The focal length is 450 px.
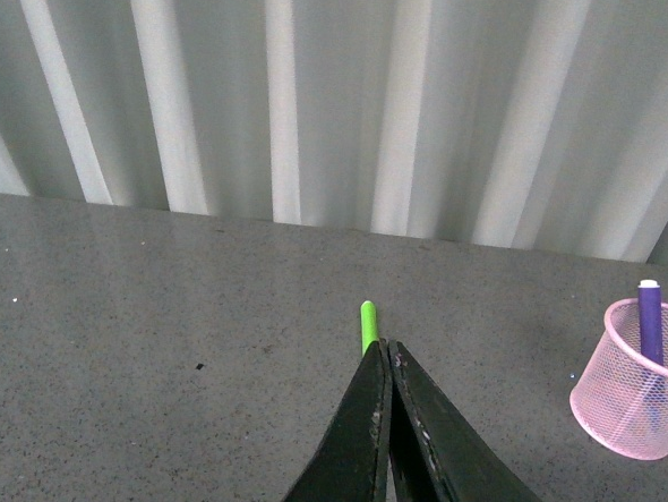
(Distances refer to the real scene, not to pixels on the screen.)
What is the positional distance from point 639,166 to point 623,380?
0.345 metres

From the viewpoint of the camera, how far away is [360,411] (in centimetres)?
7.4

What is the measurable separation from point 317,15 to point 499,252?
38.1 cm

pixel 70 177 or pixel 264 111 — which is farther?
pixel 70 177

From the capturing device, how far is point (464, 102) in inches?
21.90

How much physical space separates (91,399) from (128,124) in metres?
0.414

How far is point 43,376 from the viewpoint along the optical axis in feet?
1.300

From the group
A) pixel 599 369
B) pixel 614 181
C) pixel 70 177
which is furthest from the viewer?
pixel 70 177

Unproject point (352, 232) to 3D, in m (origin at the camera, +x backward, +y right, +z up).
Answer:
(-0.649, 0.027, 0.026)

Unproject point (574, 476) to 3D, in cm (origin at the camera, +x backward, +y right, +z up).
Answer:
(-33.7, 18.5, -17.3)

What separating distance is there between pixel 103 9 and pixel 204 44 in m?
0.132

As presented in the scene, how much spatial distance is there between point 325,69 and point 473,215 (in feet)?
0.950

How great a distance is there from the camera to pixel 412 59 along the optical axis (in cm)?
50.9

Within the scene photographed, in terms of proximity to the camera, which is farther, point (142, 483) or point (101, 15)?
point (101, 15)

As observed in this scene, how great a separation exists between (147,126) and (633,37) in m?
0.616

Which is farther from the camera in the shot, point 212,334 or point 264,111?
point 264,111

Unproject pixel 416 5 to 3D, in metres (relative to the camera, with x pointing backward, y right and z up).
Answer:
(-0.479, 0.086, 0.259)

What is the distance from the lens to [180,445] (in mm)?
344

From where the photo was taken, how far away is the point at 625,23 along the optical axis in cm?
49.8

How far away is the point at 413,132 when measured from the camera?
551mm

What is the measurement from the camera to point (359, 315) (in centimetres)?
49.0

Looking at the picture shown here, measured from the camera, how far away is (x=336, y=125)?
23.56 inches

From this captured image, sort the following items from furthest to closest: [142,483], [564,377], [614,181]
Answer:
[614,181] → [564,377] → [142,483]
